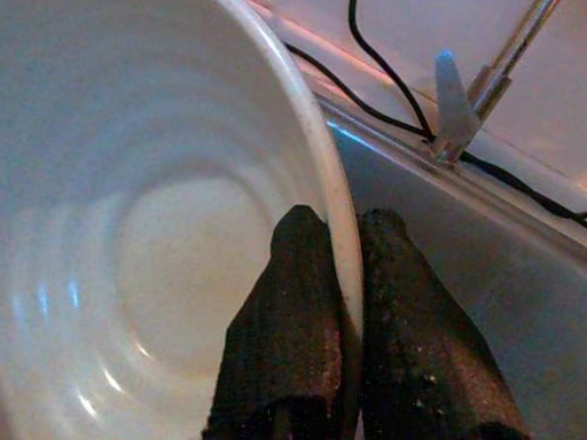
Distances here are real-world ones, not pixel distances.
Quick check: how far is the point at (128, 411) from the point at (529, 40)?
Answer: around 37.3 cm
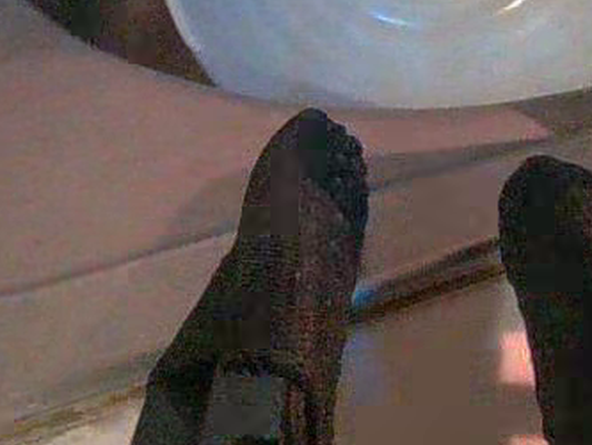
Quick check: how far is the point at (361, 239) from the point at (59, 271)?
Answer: around 5.2 cm
